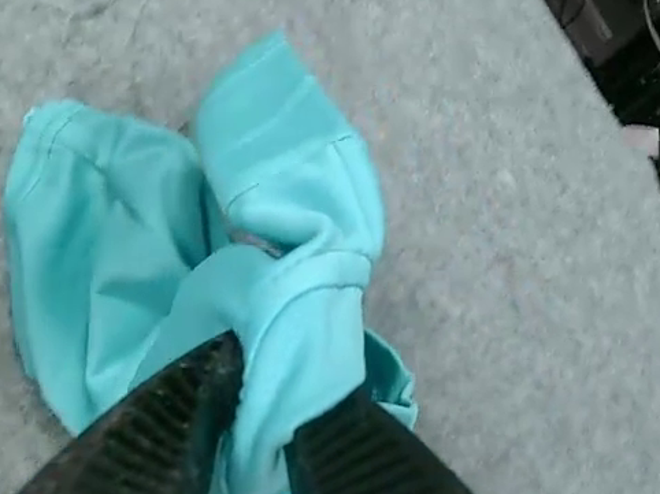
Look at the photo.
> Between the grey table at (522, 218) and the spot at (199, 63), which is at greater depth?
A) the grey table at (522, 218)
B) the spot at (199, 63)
A
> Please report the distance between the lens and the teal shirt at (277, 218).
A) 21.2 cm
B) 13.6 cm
B
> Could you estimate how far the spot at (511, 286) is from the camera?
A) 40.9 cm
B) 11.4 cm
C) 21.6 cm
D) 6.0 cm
A
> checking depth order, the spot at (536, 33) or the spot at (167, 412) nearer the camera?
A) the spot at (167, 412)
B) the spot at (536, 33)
A
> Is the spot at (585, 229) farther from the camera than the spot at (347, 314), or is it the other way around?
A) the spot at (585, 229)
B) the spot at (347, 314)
A
